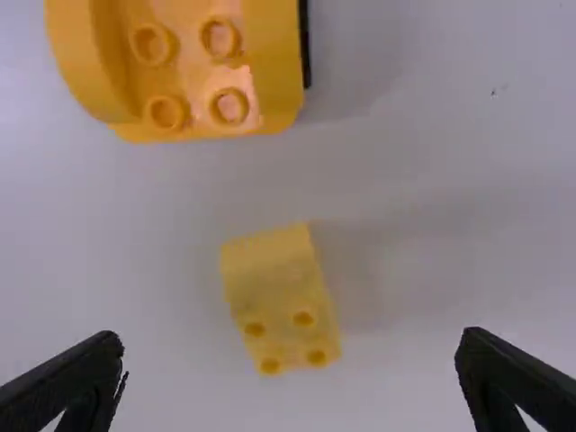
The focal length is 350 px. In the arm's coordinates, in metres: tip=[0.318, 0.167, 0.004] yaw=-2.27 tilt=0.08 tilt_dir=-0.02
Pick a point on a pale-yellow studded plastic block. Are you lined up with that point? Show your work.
Pale-yellow studded plastic block: pixel (276, 294)
Spot straight below the gripper: (294, 304)
Offset right in the picture ~ -0.005 m
Offset up in the picture ~ 0.003 m
Picture right, in the arm's axes = (cos(yaw), sin(yaw)) = (cos(-2.27), sin(-2.27)) = (-0.644, -0.765)
Picture up, in the arm's axes = (-sin(yaw), cos(yaw)) = (0.765, -0.644)
Move = offset right * picture right + offset up * picture up = -0.005 * (-0.644, -0.765) + 0.003 * (0.765, -0.644) = (0.006, 0.002) m
Goal = tip + move = (0.318, 0.167) + (0.006, 0.002) = (0.324, 0.169) m
Distance to move = sqrt(0.006**2 + 0.002**2) = 0.006 m
Lined up (within 0.02 m)? 0.006 < 0.02, so yes
